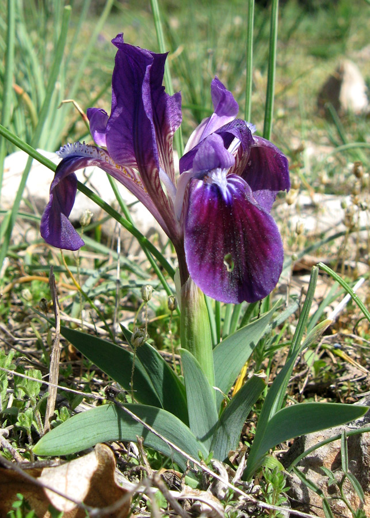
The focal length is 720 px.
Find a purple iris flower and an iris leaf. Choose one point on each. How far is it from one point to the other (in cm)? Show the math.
Purple iris flower: pixel (202, 186), depth ≈ 19.7 cm
Iris leaf: pixel (119, 430), depth ≈ 20.5 cm
Offset in the image plane ≈ 7.3 cm
Depth offset = 20.5 - 19.7 = 0.8 cm
Straight-line distance = sqrt(offset in the image plane^2 + depth offset^2) = sqrt(7.3^2 + 0.8^2) = 7.3 cm
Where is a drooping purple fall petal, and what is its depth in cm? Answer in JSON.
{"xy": [68, 189], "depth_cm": 21.7}
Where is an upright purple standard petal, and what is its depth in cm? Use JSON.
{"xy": [144, 122], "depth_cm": 20.2}
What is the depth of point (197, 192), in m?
0.196
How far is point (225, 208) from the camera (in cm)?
19.4
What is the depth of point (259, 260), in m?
0.194
